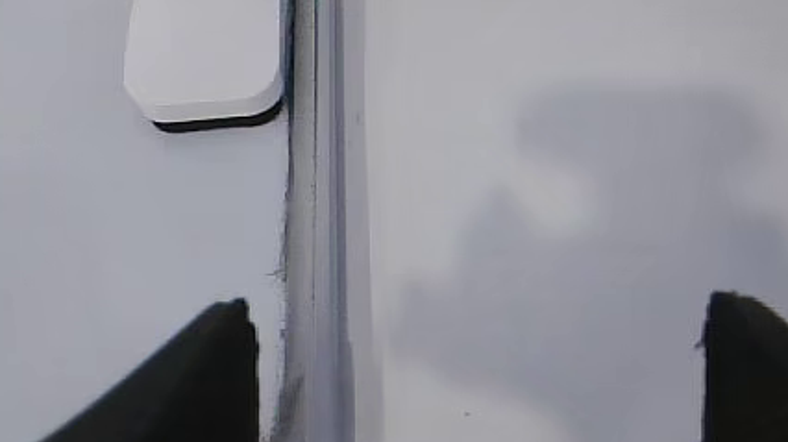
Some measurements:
How much does the wrist need to advance for the fingertips to be even with the board near 37,219?
a) 22.6 centimeters
b) 44.7 centimeters
c) 11.5 centimeters
a
How far is the board near 37,219 laterally from where the fingertips are?
a) left 17.0 centimeters
b) right 17.0 centimeters
a
